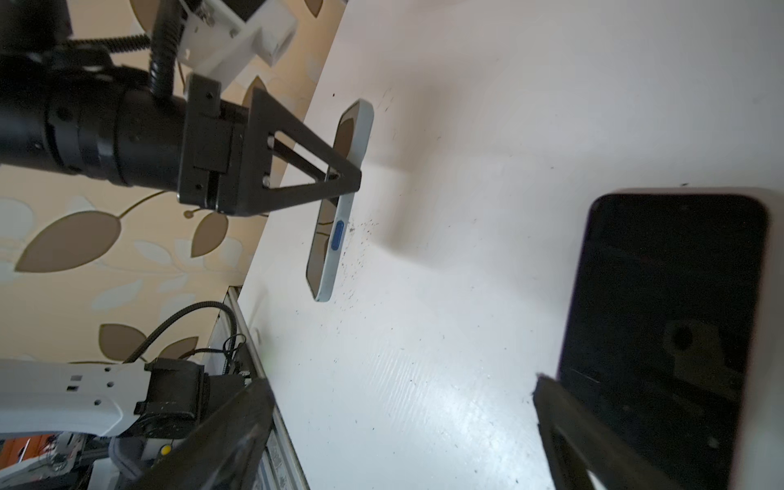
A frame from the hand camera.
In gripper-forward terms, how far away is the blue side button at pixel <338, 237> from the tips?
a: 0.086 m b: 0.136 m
b
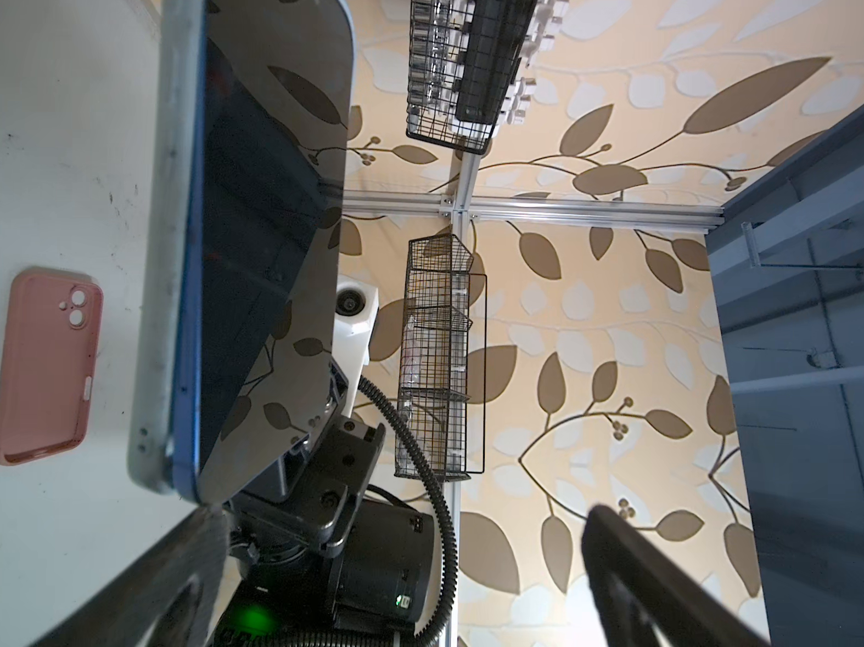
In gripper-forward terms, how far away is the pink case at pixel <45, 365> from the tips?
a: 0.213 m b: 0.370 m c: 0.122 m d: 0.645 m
a
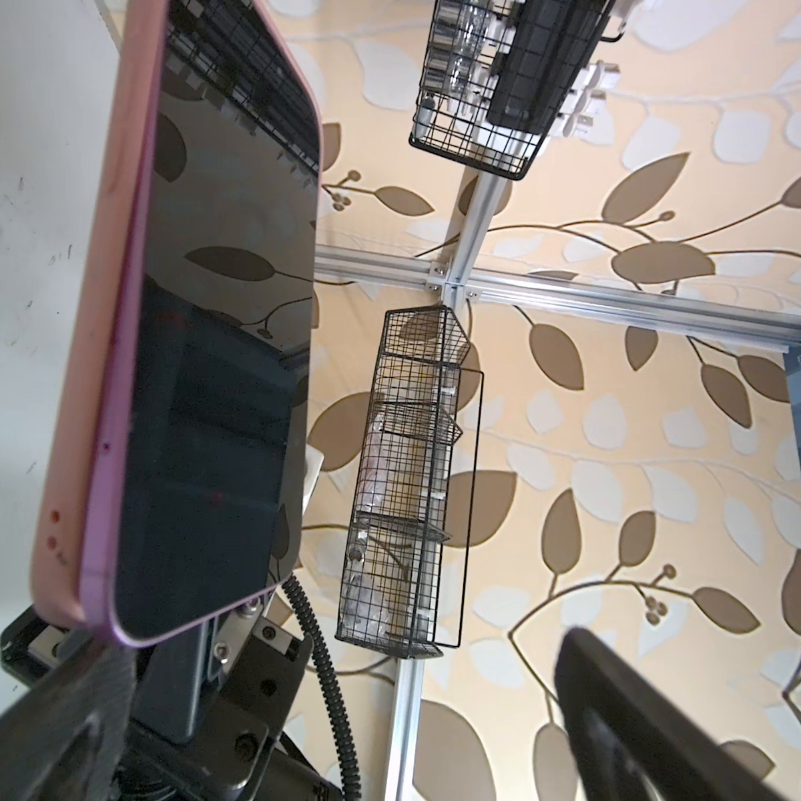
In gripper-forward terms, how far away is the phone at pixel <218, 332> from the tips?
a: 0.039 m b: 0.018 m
a
